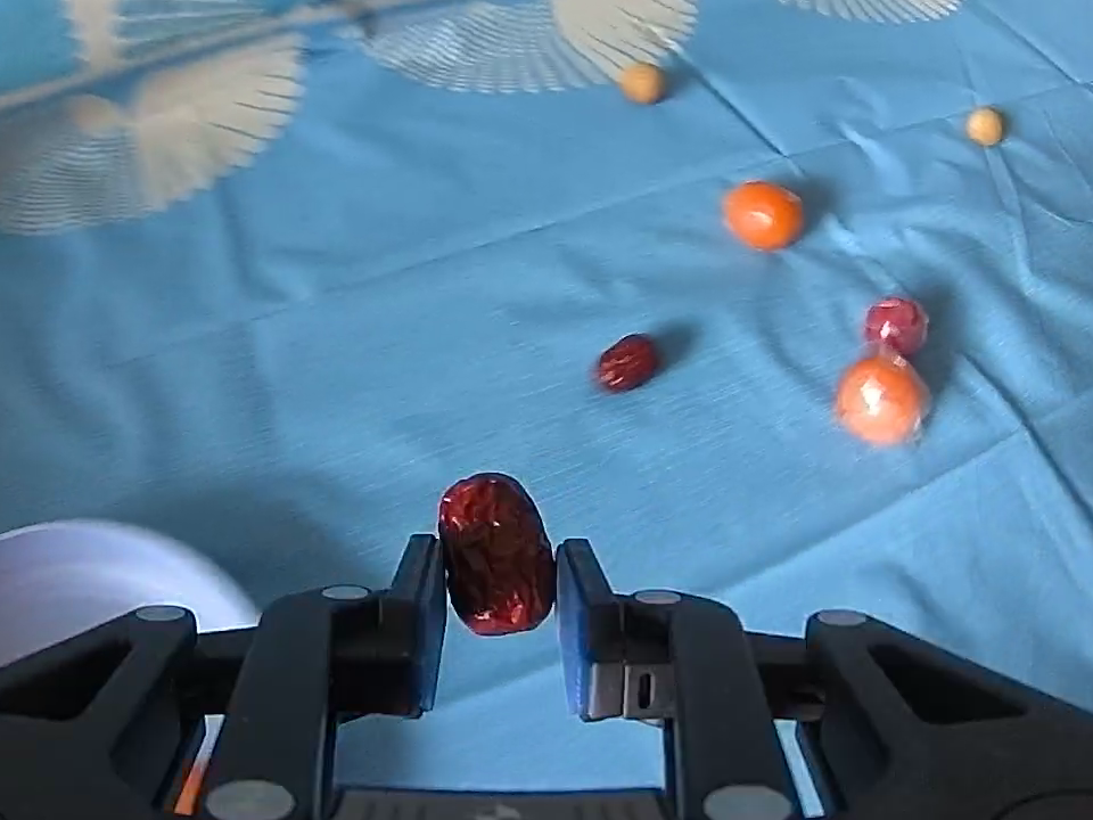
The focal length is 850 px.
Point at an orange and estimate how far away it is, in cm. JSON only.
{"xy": [765, 216], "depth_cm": 41.9}
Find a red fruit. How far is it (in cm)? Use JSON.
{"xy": [493, 540], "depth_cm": 14.7}
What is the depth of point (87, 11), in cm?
47.9
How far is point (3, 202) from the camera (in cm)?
48.2
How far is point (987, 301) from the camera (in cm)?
40.1
